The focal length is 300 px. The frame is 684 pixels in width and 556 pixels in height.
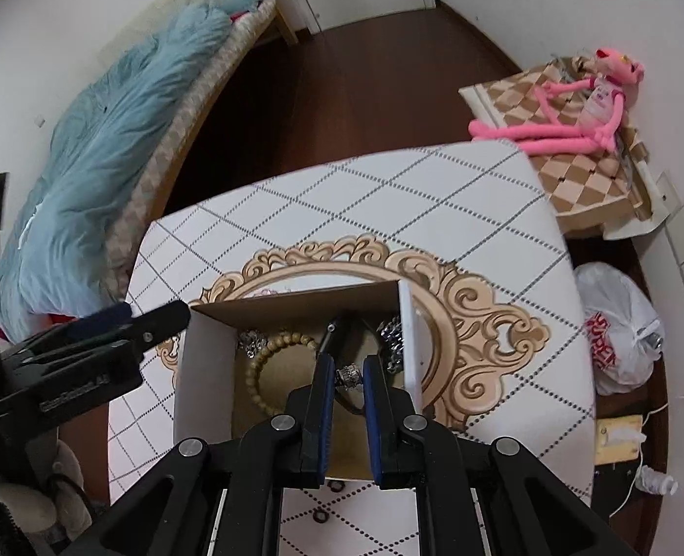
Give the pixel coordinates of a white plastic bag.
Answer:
(619, 326)

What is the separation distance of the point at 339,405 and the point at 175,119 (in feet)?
2.655

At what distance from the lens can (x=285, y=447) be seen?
6.9 cm

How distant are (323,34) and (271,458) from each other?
7.786 ft

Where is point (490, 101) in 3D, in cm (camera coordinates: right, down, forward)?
(36.1, -43.9, 58.4)

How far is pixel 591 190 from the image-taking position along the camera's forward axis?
426 millimetres

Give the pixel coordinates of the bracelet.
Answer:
(270, 350)

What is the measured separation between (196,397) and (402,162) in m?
0.306

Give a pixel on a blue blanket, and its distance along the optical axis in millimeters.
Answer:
[105, 150], 462 millimeters

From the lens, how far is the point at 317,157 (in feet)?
3.370

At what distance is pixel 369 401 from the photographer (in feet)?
0.299

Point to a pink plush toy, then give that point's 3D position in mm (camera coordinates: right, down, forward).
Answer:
(570, 121), at (536, -378, 488)

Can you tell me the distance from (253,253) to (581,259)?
2.250 ft

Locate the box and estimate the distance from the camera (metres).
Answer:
[203, 360], 0.233 metres

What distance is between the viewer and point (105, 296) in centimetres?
42.0

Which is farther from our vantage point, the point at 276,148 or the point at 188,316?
the point at 276,148

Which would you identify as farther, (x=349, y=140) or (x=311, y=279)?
(x=349, y=140)

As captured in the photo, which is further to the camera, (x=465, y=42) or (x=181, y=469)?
(x=465, y=42)

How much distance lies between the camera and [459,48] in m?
1.109

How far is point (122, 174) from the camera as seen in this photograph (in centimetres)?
48.8

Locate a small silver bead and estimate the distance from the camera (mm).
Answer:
(348, 375), 227 mm

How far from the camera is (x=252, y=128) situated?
4.154 ft

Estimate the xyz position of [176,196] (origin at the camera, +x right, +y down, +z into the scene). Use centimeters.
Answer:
(-77.9, -38.7, 123.3)
